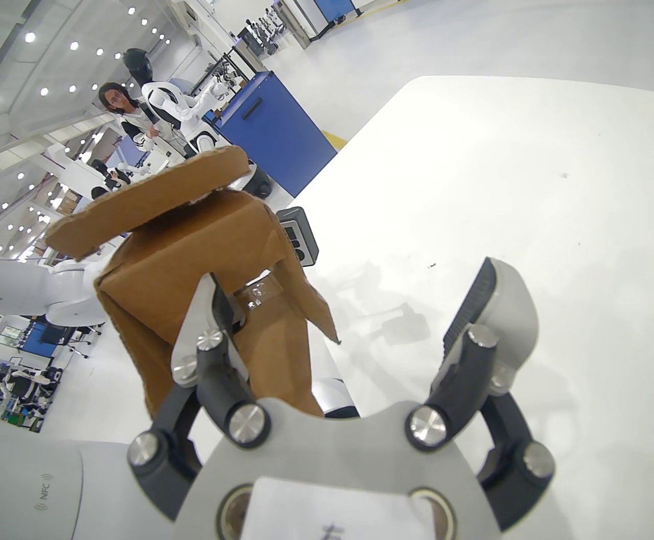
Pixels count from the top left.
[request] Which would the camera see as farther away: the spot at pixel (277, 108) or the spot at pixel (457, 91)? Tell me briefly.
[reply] The spot at pixel (277, 108), by depth.
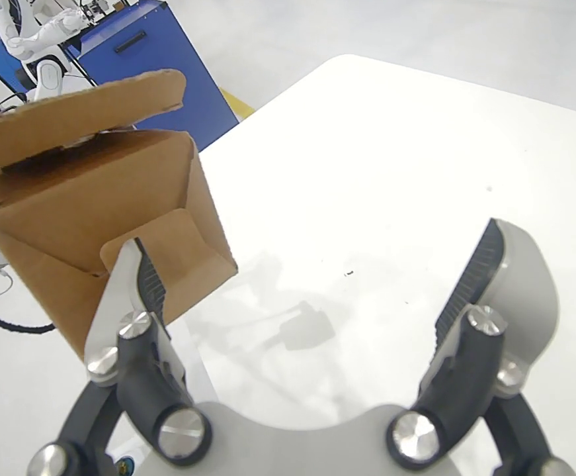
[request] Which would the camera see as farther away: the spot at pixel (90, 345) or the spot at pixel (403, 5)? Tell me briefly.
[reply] The spot at pixel (403, 5), by depth.
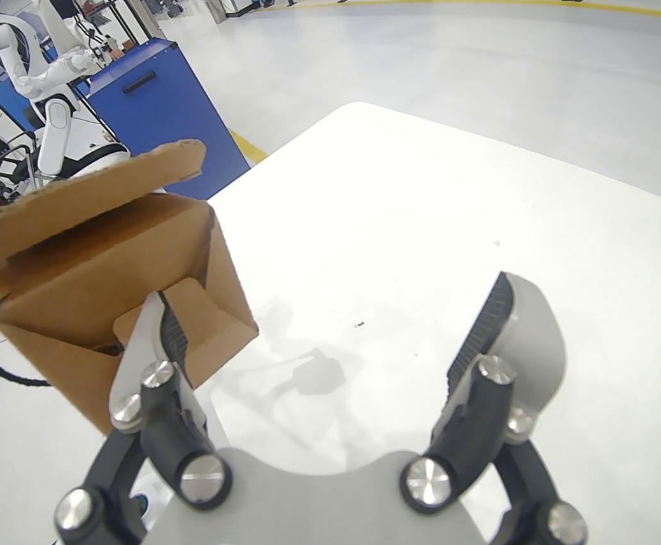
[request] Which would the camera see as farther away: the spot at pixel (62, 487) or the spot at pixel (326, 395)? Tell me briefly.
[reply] The spot at pixel (62, 487), by depth.
